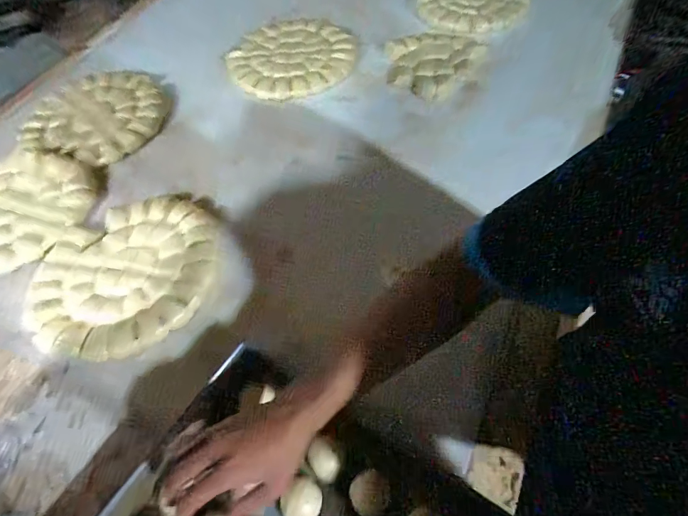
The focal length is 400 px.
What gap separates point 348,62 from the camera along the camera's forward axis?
0.884 metres

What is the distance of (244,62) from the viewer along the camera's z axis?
0.900m

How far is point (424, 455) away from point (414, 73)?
29.96 inches

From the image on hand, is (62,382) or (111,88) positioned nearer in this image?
(62,382)

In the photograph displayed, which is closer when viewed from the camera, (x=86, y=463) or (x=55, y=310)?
(x=86, y=463)

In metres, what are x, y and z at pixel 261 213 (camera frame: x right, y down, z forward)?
(-0.146, -0.079, 0.709)

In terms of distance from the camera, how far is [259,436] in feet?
1.243

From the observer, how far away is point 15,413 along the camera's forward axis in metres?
0.550

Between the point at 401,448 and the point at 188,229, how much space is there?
0.467 meters

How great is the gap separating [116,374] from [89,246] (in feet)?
0.814

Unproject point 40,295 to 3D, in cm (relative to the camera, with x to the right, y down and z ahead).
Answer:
(-47.9, 5.9, 62.8)

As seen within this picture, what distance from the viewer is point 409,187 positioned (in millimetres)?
736

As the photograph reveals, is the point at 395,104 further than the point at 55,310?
Yes

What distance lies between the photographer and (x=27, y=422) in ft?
1.784

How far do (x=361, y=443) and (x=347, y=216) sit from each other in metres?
0.385

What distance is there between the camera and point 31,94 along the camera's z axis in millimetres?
893

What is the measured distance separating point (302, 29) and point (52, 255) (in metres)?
0.729

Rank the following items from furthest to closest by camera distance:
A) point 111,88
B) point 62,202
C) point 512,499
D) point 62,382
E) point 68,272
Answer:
point 111,88 > point 62,202 > point 68,272 > point 62,382 > point 512,499

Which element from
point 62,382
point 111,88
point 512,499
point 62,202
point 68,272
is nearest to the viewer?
point 512,499

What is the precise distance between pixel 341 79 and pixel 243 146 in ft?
0.879

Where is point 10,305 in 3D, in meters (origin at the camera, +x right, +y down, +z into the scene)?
(-0.537, 0.077, 0.641)

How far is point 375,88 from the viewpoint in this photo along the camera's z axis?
860 mm

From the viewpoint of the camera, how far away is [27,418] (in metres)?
0.546
